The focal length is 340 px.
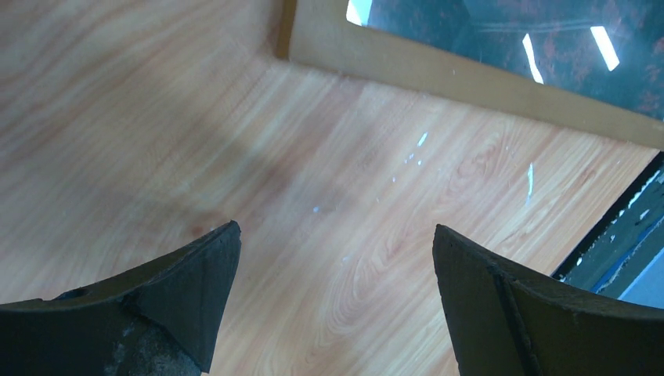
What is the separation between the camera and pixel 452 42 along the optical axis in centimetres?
15.9

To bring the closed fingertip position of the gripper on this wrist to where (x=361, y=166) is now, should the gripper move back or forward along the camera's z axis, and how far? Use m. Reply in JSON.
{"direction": "forward", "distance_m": 0.029}

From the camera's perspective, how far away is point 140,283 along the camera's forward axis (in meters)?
0.080

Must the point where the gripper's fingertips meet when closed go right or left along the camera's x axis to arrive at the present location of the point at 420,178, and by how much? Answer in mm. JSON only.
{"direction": "right", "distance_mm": 50}

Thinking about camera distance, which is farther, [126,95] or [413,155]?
[413,155]

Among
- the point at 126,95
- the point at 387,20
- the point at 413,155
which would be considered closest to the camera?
the point at 126,95

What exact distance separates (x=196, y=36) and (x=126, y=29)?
2.3 centimetres

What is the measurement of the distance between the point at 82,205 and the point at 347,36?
5.10 inches

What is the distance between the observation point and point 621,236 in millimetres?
326

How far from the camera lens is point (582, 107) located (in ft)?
0.702

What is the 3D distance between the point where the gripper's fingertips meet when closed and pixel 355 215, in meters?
0.042

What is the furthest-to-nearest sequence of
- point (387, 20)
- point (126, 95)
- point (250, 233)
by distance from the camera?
point (250, 233) > point (387, 20) > point (126, 95)

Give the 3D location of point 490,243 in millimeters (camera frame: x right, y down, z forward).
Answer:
(112, 38, 249)

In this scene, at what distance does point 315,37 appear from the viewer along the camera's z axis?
0.470ft

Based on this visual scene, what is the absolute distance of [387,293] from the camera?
0.225 meters

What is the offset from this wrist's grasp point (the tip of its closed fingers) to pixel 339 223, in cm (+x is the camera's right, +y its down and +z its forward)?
(0.2, 0.0, 3.8)

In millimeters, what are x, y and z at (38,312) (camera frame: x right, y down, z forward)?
(-44, 18, 49)

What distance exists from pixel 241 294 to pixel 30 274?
0.088 metres

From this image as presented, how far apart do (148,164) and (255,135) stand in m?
0.045

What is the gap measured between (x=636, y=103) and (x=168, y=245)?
0.308 m

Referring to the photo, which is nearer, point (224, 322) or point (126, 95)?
point (126, 95)

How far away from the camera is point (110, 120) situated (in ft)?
0.415

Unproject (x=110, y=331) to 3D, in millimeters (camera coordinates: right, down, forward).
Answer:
(-43, 27, 64)

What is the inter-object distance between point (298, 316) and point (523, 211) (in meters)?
0.178

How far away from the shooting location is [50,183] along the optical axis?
0.127 metres

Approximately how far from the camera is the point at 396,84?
0.163 m
